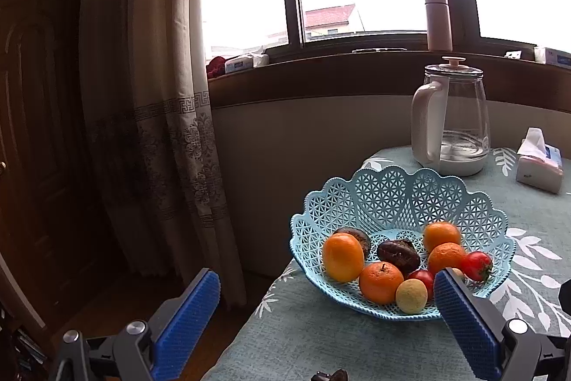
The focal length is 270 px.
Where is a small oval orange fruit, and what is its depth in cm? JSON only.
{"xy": [441, 232], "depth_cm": 25.2}
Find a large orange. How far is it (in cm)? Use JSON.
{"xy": [343, 253], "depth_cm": 22.6}
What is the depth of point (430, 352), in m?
0.173
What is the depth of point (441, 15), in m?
0.501
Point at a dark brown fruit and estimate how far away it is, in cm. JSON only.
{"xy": [398, 251], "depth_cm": 23.1}
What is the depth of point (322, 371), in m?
0.166
